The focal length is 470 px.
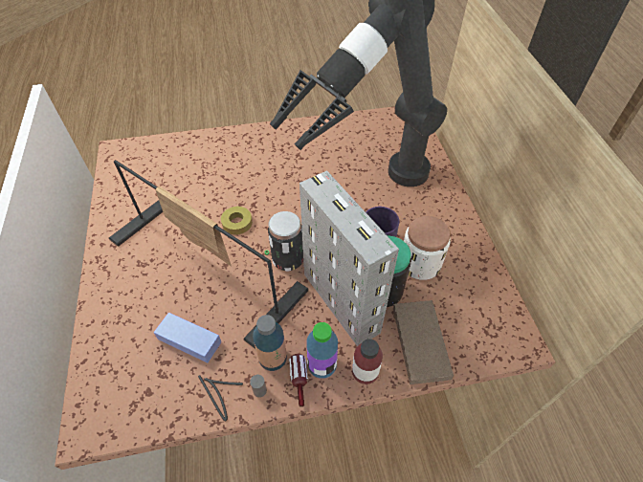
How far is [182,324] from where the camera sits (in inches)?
34.57

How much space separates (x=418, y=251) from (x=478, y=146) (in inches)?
17.54

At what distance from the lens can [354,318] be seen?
32.45 inches

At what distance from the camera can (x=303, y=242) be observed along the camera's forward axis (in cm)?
88.4

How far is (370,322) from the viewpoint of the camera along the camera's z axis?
828 mm

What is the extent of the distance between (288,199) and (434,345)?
1.574 feet

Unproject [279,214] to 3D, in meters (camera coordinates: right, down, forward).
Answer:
(-0.082, -0.051, 0.921)

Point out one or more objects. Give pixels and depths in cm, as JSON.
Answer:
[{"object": "block", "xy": [188, 337], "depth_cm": 86.3}, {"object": "box", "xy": [345, 256], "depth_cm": 72.9}, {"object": "screwdriver", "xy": [299, 375], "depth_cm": 82.0}, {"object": "jar", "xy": [427, 246], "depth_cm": 88.5}]

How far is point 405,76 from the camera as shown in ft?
2.936

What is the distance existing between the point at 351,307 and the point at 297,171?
472mm

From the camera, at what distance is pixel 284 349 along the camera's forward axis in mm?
826

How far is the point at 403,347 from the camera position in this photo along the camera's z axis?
86.4 centimetres

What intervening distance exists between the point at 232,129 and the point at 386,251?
0.743m

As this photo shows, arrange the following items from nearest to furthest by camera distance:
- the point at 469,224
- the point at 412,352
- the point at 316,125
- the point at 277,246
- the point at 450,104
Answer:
the point at 316,125 → the point at 412,352 → the point at 277,246 → the point at 469,224 → the point at 450,104

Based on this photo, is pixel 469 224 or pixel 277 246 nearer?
pixel 277 246

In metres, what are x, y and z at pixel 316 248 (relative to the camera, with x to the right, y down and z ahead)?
(-0.010, 0.013, 0.836)

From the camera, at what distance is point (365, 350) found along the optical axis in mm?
768

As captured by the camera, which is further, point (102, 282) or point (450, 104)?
point (450, 104)
